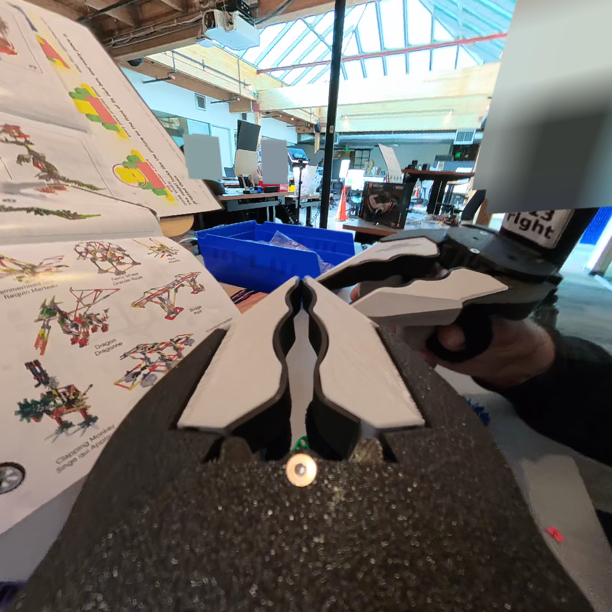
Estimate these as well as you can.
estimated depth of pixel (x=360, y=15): 4.949 m.
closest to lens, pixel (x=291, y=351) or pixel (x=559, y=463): Pixel (x=559, y=463).
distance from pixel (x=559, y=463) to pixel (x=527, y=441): 0.025 m.
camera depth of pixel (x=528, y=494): 0.203 m.
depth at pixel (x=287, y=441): 0.231 m.
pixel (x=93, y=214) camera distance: 0.203 m.
